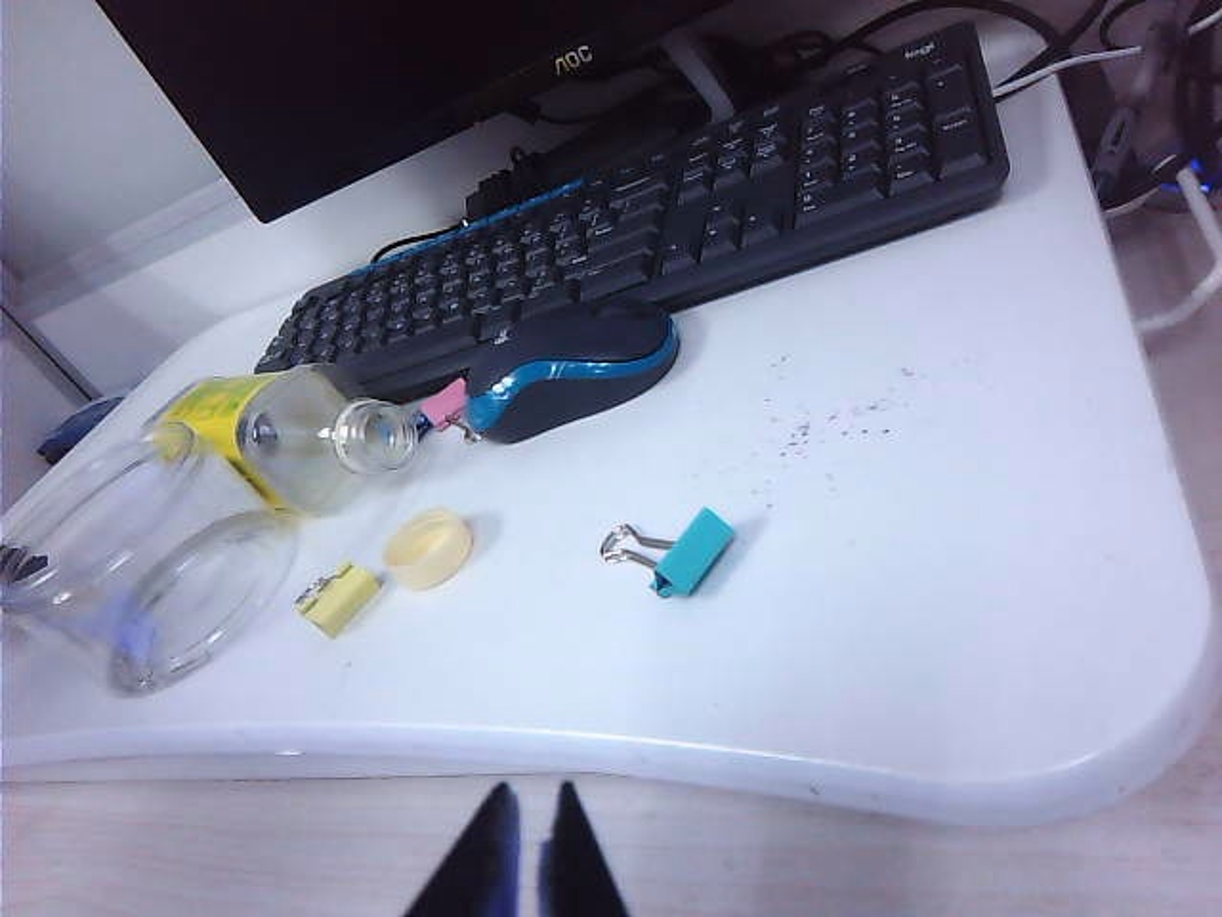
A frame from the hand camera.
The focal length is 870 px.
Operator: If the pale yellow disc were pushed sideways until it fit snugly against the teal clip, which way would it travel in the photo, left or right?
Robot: right
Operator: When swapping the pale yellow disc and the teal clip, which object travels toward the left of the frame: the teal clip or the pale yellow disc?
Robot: the teal clip
